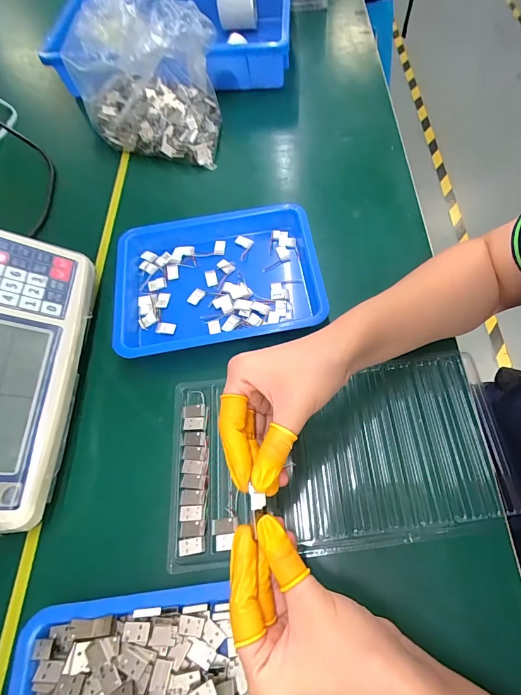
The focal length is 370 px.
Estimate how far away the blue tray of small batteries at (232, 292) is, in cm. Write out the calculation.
Edge pixels: (114, 298), (318, 261)
True size ≈ 22.6 cm
Size in pixels = sqrt((318 - 114)^2 + (298 - 261)^2) = 207 px
Distance from the camera = focal length * true size / size in pixels = 370 * 22.6 / 207 = 40.4 cm
